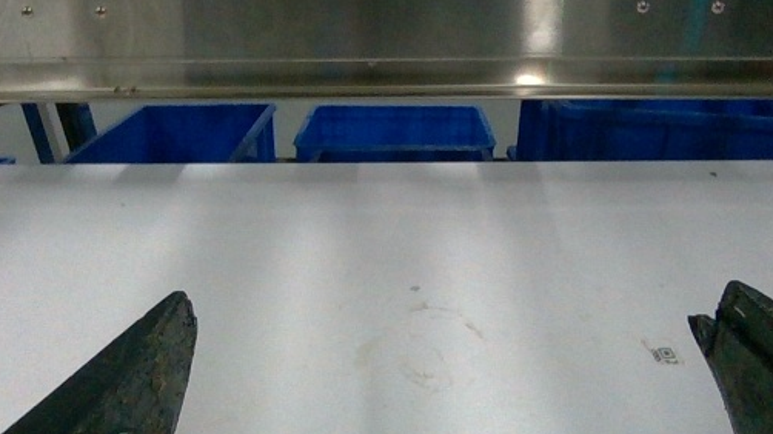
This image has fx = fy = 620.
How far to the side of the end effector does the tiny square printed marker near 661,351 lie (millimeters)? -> Right 147 mm
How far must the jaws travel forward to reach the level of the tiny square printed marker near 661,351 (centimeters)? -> 19.1 cm
